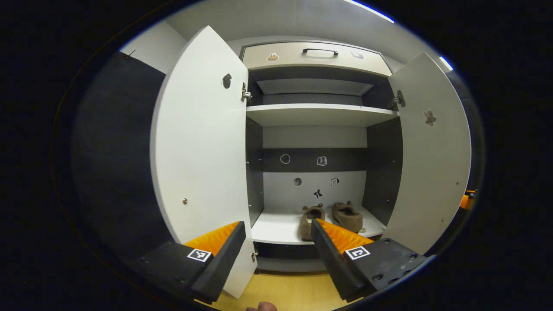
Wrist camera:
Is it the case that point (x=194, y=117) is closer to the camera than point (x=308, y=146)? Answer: Yes
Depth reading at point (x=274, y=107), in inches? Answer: About 14.5in
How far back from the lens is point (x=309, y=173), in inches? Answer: About 24.2in
